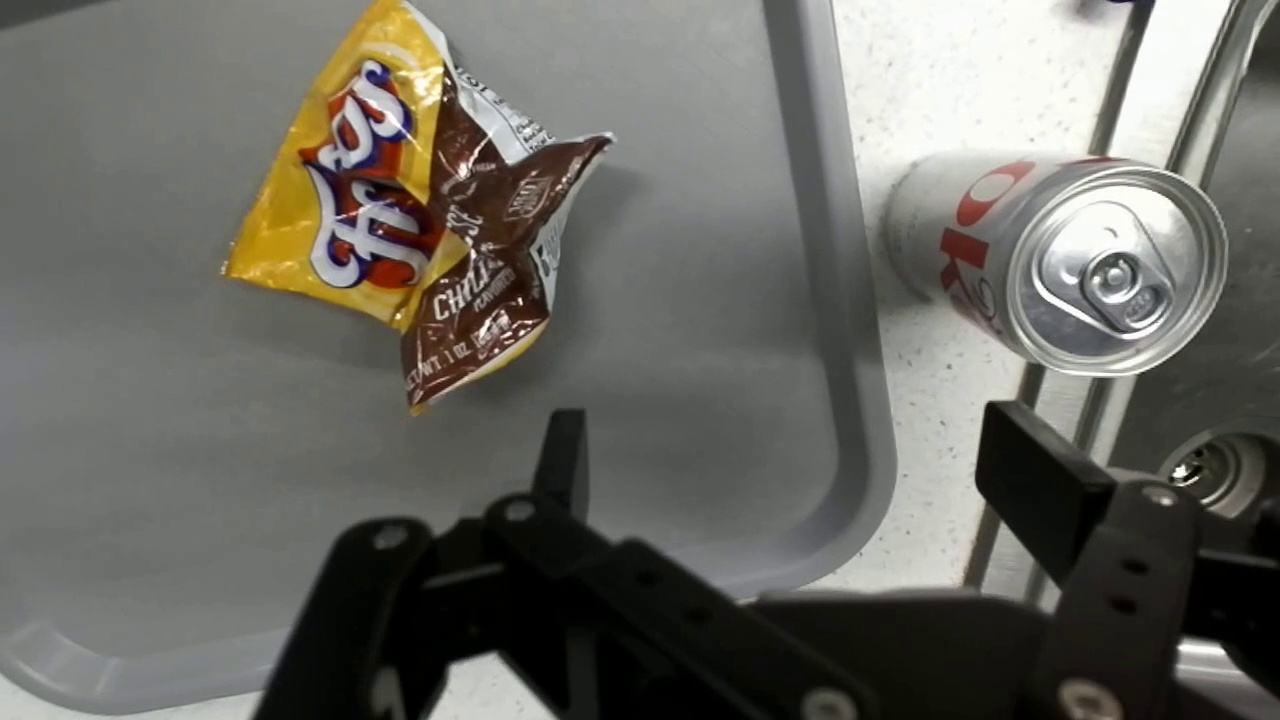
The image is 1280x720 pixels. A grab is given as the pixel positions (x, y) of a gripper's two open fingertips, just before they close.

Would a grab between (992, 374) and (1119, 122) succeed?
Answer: Yes

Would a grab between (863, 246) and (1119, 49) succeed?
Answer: No

